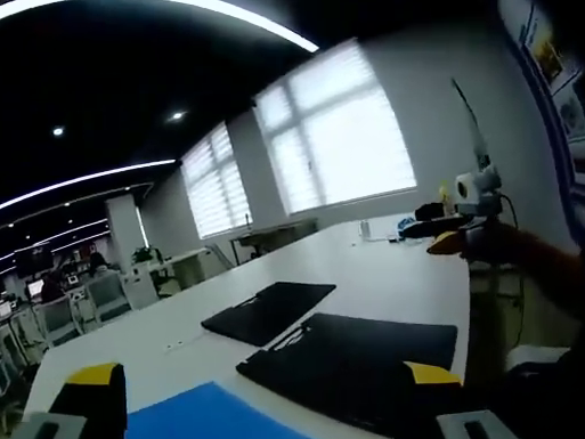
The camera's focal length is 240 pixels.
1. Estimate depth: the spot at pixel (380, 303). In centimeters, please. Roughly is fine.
~50 cm
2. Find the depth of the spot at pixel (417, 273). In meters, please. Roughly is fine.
~0.60 m
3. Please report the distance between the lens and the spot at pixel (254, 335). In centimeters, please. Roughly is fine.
~47 cm
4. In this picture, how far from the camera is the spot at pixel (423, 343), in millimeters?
~295 mm
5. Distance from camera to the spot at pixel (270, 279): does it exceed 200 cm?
no
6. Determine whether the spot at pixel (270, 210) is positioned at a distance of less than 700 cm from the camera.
yes
